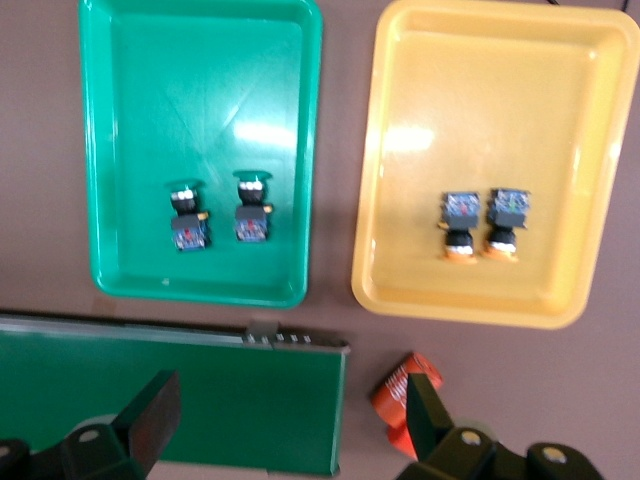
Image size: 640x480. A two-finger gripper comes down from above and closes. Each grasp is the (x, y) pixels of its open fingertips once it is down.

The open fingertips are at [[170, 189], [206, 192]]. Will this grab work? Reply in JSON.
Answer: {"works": true}

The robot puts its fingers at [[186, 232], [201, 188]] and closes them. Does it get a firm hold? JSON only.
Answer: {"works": false, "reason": "finger_hits_object"}

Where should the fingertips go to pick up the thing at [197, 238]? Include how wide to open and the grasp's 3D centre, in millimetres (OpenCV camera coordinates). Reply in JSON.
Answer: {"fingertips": [[169, 218], [218, 217]], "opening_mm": 58, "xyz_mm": [-149, -27, 449]}

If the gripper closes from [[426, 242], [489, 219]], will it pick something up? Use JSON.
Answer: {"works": false, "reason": "blocked"}

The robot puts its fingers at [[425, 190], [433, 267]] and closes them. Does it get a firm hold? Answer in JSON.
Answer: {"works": false, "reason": "misses"}

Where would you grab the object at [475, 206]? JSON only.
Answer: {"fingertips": [[430, 226], [480, 225]]}

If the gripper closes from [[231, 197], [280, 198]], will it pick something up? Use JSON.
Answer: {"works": true}

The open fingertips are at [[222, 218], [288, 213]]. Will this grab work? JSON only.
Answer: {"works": true}

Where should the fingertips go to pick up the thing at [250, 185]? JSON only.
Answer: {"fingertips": [[231, 205], [280, 210]]}

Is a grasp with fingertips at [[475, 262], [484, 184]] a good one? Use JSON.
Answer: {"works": false, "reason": "slips"}

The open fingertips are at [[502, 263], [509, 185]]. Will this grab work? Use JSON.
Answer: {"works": true}

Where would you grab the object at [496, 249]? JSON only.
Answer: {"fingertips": [[496, 263], [515, 185]]}

